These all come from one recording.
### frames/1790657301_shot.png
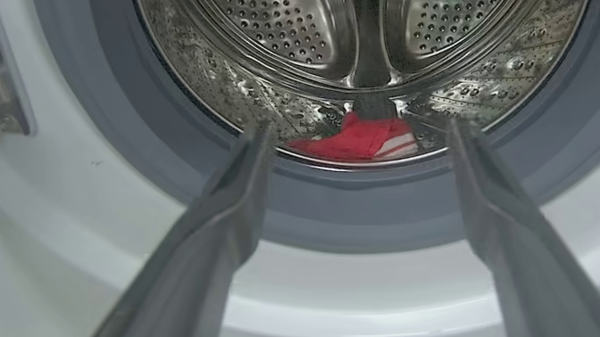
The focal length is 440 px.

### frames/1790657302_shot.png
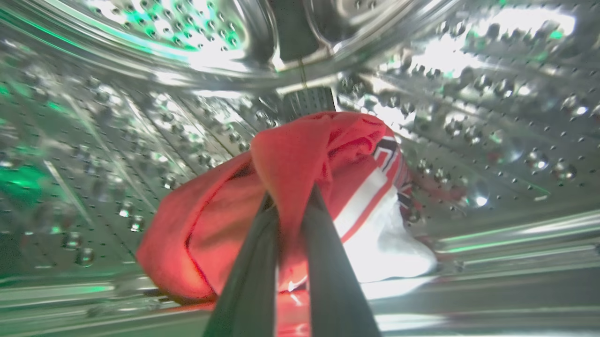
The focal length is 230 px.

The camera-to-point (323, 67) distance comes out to thirty-one centimetres.
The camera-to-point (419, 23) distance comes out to twenty-six centimetres.
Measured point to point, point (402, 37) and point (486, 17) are eight centimetres apart.
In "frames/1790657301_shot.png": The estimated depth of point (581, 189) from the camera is twenty-eight centimetres.
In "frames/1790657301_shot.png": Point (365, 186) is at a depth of thirty-six centimetres.
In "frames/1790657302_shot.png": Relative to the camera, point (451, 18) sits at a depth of twenty-four centimetres.
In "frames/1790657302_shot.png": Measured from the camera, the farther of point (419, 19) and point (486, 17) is point (419, 19).
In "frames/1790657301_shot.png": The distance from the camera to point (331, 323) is thirty-seven centimetres.
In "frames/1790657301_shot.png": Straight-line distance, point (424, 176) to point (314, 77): thirty-six centimetres.
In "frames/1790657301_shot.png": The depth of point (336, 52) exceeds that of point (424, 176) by twenty-nine centimetres.
